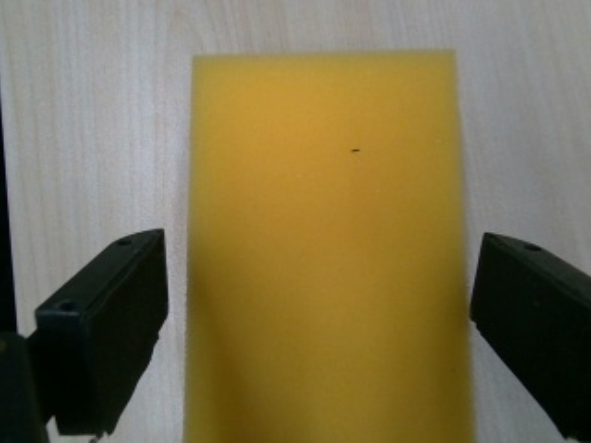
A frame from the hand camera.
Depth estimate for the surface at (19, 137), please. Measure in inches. 5.4 inches.
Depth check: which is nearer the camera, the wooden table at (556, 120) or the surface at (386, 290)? The surface at (386, 290).
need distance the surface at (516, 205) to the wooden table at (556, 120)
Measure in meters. 0.032 meters.
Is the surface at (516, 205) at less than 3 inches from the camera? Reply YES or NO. NO.
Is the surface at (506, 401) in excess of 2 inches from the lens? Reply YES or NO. YES.
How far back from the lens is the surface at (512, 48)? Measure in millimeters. 140 millimeters.
